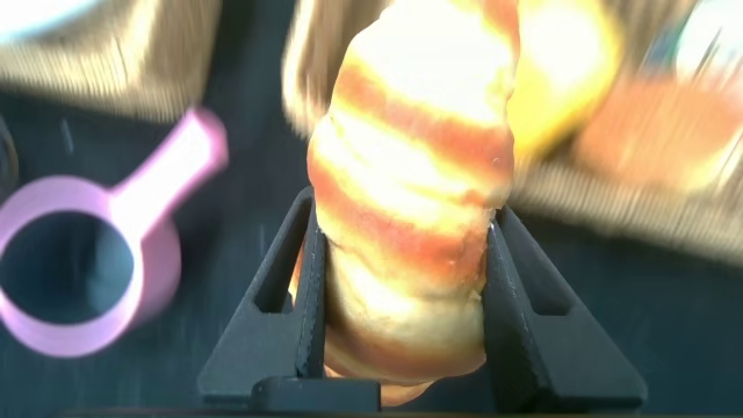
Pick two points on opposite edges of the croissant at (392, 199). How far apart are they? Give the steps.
Real span ≈ 4.6 cm
Edges: (315, 195), (501, 205)
Apparent span = √((501 − 315)² + (205 − 195)²) = 186 px
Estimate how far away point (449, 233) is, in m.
0.085
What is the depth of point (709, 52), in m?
0.211
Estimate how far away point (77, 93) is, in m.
0.247
